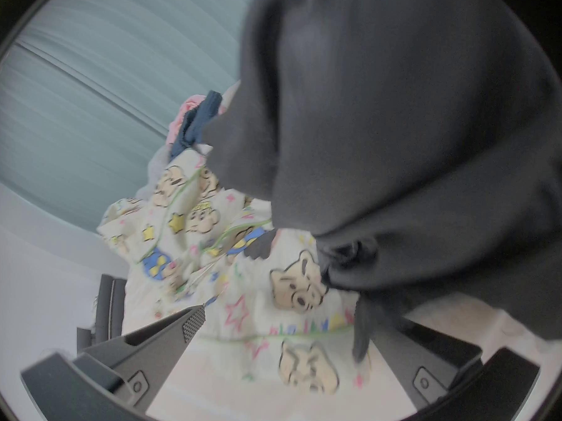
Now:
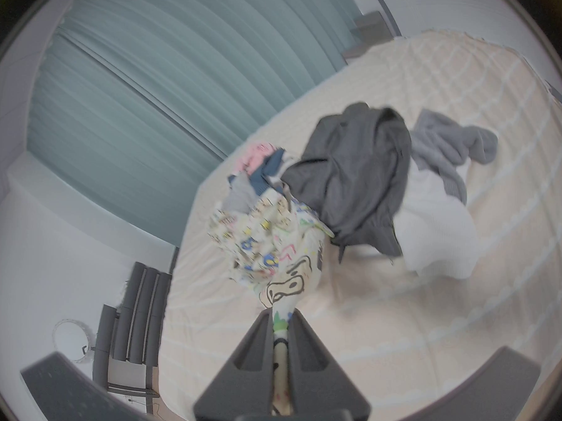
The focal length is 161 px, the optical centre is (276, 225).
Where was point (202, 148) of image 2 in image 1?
[153, 135]
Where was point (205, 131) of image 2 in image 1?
[155, 114]
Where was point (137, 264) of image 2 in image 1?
[104, 276]
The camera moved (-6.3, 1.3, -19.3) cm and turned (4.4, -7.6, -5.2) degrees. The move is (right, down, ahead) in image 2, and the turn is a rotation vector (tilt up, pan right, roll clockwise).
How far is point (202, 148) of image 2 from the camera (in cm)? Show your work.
In image 1: (153, 135)
Lens distortion: too large to triangulate
Estimated depth ≈ 129.2 cm
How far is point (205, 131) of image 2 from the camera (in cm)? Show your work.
In image 1: (155, 114)
Lens distortion: too large to triangulate
Estimated depth ≈ 117.3 cm
